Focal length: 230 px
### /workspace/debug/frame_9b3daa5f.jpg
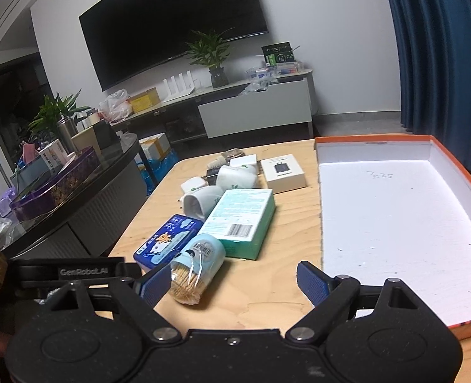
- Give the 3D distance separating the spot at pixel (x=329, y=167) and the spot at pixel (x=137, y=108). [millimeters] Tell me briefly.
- Around 1525 millimeters, point to point.
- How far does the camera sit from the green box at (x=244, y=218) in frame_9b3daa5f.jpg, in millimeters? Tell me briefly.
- About 265 millimeters from the camera.
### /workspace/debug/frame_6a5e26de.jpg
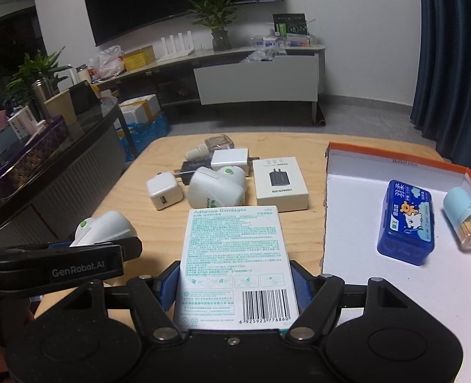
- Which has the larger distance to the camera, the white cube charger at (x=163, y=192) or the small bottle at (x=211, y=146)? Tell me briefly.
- the small bottle
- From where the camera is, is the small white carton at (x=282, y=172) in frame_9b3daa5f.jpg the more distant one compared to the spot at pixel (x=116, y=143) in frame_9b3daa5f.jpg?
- no
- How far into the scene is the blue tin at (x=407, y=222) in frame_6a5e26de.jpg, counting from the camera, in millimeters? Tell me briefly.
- The camera is 176 millimeters from the blue tin at (x=407, y=222) in frame_6a5e26de.jpg.
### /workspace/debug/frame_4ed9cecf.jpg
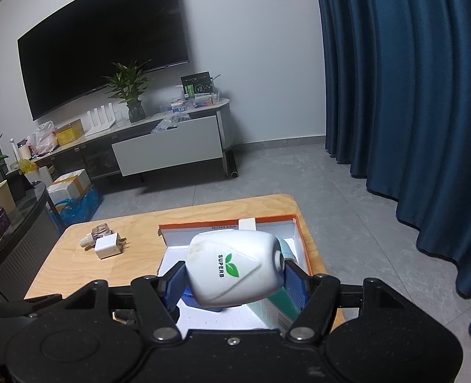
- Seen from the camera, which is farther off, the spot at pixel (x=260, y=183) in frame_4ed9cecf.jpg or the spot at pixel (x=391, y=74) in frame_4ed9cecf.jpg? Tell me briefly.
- The spot at pixel (x=260, y=183) in frame_4ed9cecf.jpg is deeper.
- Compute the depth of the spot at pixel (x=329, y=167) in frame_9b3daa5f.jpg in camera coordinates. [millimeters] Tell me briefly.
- It's roughly 365 millimeters from the lens.
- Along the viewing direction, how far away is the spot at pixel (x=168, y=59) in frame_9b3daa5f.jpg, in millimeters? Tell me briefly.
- 1396 millimeters, roughly.
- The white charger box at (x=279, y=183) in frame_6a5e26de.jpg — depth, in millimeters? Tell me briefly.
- About 257 millimeters.
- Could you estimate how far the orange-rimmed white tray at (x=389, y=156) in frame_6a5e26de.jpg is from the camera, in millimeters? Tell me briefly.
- Close to 244 millimeters.
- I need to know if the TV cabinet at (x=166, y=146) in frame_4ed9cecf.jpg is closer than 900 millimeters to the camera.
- no
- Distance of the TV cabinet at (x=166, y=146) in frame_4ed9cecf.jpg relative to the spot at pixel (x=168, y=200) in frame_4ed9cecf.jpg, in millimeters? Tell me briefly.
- Straight line: 305 millimeters.
